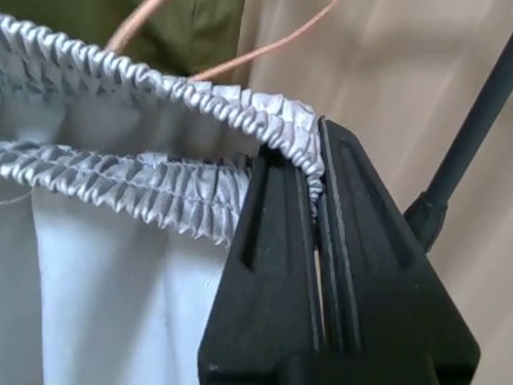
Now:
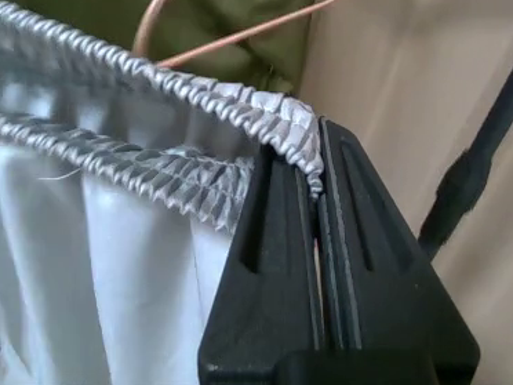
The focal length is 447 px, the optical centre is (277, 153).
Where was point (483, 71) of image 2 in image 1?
[425, 109]
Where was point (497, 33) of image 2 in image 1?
[437, 74]
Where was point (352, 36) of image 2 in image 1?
[298, 73]
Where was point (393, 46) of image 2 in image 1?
[339, 83]
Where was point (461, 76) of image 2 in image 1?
[404, 114]
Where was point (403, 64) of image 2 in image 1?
[348, 101]
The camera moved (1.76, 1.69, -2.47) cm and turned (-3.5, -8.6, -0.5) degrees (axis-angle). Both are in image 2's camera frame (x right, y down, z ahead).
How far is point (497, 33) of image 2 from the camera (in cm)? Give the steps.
In image 1: (437, 74)
Lens distortion: small
Without the rotation = (437, 74) rotated by (3.5, 8.6, 0.5) degrees = (521, 41)
Disparity in x = 521 - 497 = 24 px
Pixels from centre = 521 - 277 = 244 px
Depth = (focal length · move right - pixels from centre · move ahead) / disparity = (447 · 1.76 - 244 · (-2.47)) / 24 = (786.72 - (-602.68)) / 24 = 1389.4 / 24 = 57.9 cm
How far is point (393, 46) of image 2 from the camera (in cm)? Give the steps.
In image 1: (339, 83)
Lens distortion: small
Without the rotation = (339, 83) rotated by (3.5, 8.6, 0.5) degrees = (411, 53)
Disparity in x = 411 - 393 = 18 px
Pixels from centre = 411 - 277 = 134 px
Depth = (focal length · move right - pixels from centre · move ahead) / disparity = (447 · 1.76 - 134 · (-2.47)) / 18 = (786.72 - (-330.98)) / 18 = 1117.7 / 18 = 62.1 cm
